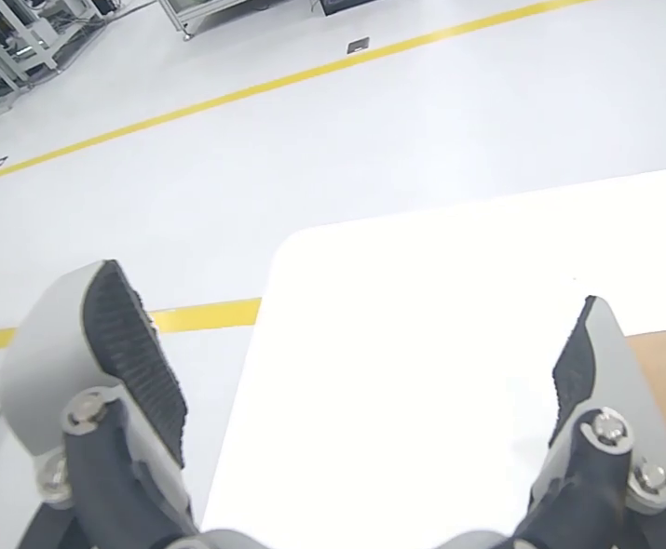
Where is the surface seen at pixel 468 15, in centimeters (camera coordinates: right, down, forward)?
(64.4, -124.0, 207.1)

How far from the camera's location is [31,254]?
2.240 metres

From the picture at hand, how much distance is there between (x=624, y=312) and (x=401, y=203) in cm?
112.3

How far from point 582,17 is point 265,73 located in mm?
1580

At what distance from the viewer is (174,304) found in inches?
64.24

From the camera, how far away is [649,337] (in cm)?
25.1

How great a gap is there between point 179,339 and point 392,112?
1.215 metres

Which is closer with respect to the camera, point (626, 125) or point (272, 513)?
point (272, 513)

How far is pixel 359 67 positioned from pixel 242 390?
77.92 inches

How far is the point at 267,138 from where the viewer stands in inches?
81.14

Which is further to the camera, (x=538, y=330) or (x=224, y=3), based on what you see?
(x=224, y=3)

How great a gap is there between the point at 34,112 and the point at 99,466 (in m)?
4.465

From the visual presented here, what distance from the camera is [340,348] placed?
0.524 m

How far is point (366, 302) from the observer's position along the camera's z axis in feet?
1.799

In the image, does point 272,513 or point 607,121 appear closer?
point 272,513

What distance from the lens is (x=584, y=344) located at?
0.101m

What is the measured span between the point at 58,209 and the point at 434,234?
8.073ft

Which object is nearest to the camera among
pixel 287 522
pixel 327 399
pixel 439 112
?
pixel 287 522

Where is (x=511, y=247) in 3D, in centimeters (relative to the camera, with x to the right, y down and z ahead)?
(21.1, -3.1, 51.4)

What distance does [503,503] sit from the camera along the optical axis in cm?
36.8

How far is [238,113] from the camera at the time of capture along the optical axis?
7.587 ft

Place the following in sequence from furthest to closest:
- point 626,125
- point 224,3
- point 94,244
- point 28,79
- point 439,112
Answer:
point 28,79 → point 224,3 → point 94,244 → point 439,112 → point 626,125

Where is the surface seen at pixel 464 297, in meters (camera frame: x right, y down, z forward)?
(0.150, 0.026, 0.501)
